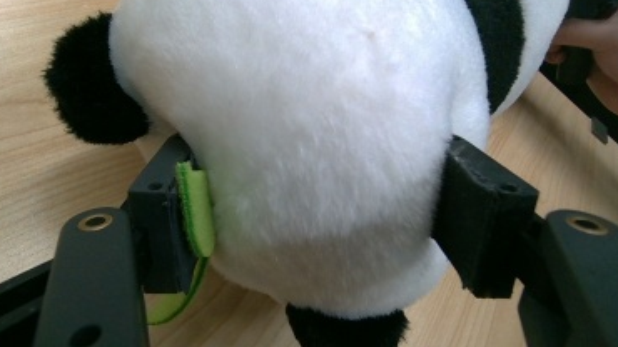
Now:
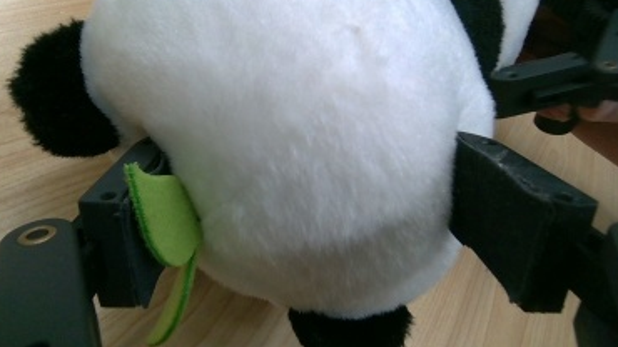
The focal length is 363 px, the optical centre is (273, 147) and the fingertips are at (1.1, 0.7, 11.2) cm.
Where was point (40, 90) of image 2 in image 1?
[74, 81]
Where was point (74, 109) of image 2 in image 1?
[106, 98]
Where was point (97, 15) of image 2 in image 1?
[125, 10]
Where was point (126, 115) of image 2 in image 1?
[153, 108]
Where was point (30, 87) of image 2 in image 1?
[65, 77]
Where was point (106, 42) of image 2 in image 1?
[134, 38]
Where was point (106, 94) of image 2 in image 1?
[136, 87]
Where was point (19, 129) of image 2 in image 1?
[51, 117]
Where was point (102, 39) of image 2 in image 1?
[131, 34]
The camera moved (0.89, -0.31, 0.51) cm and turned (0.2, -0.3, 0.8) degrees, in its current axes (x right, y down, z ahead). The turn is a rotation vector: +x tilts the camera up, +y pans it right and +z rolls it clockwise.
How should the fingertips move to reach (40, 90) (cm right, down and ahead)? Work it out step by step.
In image 1: (74, 81)
Lens distortion: small
With the camera's turn undone = (74, 81) rotated by (-0.2, 0.3, -0.8) degrees = (76, 85)
Shift in x = 76 − 40 = 36 px
Pixels from centre = 76 − 273 = -197 px
Depth = (focal length × move right − pixels from centre × move ahead) / shift = (363 × 0.89 − (-197) × 0.51) / 36 = (323.07 − (-100.47)) / 36 = 423.54 / 36 = 11.8 cm
Right of the camera = (x − centre x) × depth / focal length = (40 − 273) × 11.8 / 363 = -7.6 cm
Down from the camera = (y − centre y) × depth / focal length = (90 − 147) × 11.8 / 363 = -1.9 cm
Offset = (right, down, depth) − fingertips = (-7.6, -1.9, 11.8) − (1.1, 0.7, 11.2) = (-8.7, -2.6, 0.6) cm
If I closed now, would that point be between the fingertips? no
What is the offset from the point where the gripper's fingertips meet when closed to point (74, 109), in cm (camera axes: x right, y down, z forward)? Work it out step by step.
In image 1: (106, 98)
Lens distortion: small
With the camera's turn undone = (106, 98) rotated by (-0.2, 0.3, -0.8) degrees = (108, 102)
Shift in x = 108 − 74 = 34 px
Pixels from centre = 108 − 273 = -165 px
Depth = (focal length × move right − pixels from centre × move ahead) / shift = (363 × 0.89 − (-165) × 0.51) / 34 = (323.07 − (-84.15)) / 34 = 407.22 / 34 = 12.0 cm
Right of the camera = (x − centre x) × depth / focal length = (74 − 273) × 12.0 / 363 = -6.6 cm
Down from the camera = (y − centre y) × depth / focal length = (109 − 147) × 12.0 / 363 = -1.3 cm
Offset = (right, down, depth) − fingertips = (-6.6, -1.3, 12.0) − (1.1, 0.7, 11.2) = (-7.7, -2.0, 0.8) cm
If I closed now, would that point be between the fingertips? no
